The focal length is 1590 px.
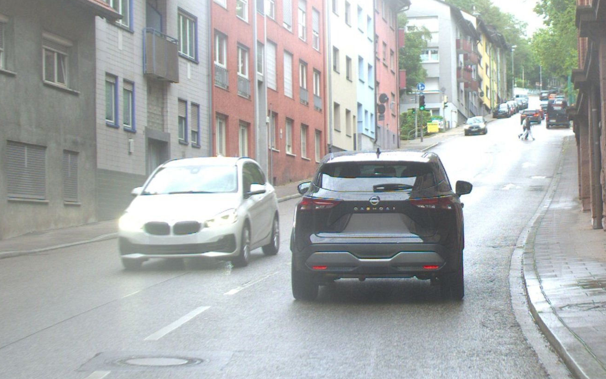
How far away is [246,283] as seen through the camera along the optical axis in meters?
19.6

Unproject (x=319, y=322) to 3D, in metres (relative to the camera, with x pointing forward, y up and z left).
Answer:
(15.58, -1.29, -0.16)

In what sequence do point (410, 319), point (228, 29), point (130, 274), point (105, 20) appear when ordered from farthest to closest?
point (228, 29) → point (105, 20) → point (130, 274) → point (410, 319)

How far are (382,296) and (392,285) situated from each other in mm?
155

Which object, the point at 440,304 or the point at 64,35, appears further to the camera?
the point at 64,35

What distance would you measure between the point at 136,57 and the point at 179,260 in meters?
19.9

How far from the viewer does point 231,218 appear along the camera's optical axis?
22.5m

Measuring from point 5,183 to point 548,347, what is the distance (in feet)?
70.2

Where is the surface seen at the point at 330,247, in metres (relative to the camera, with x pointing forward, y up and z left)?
(15.81, -0.57, -0.27)

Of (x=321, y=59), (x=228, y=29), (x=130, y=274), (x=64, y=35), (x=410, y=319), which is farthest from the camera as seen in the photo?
(x=321, y=59)

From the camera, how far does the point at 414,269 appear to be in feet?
51.6

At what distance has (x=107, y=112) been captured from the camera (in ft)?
128

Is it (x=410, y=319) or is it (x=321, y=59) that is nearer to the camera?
(x=410, y=319)

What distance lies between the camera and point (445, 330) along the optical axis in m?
14.1

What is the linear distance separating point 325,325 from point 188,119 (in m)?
32.3

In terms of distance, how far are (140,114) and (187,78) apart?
165 inches

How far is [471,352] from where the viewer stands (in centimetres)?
1273

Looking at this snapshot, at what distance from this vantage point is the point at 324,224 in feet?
51.8

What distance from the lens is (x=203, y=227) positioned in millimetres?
22520

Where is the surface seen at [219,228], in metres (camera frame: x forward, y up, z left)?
(22.32, -0.54, 1.16)

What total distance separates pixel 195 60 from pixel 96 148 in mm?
10443

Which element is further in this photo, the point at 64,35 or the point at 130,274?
the point at 64,35

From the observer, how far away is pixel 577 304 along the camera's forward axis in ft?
50.0
